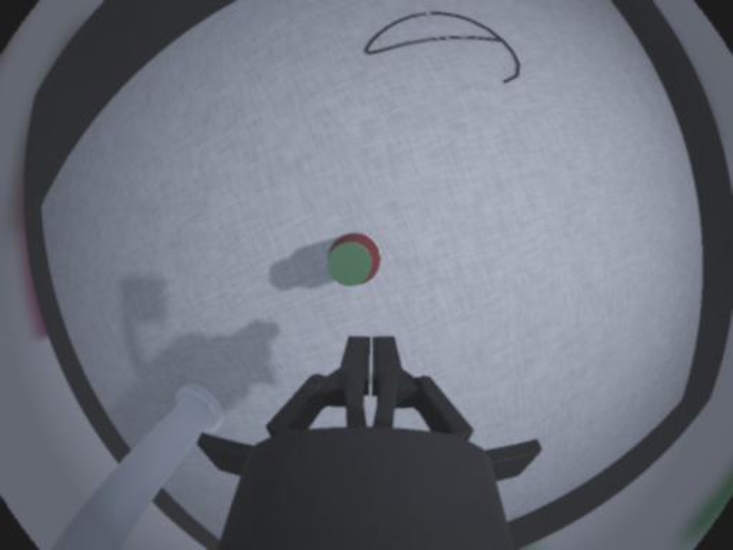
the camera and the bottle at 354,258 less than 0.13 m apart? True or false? False
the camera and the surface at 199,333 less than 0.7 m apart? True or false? True
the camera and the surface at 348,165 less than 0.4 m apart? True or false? True
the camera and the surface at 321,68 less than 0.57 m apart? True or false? True
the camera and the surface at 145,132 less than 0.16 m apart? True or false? False
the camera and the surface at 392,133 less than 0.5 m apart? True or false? True
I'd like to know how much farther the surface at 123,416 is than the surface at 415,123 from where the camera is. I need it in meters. Approx. 0.119 m
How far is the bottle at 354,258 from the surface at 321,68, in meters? Approx. 0.259 m
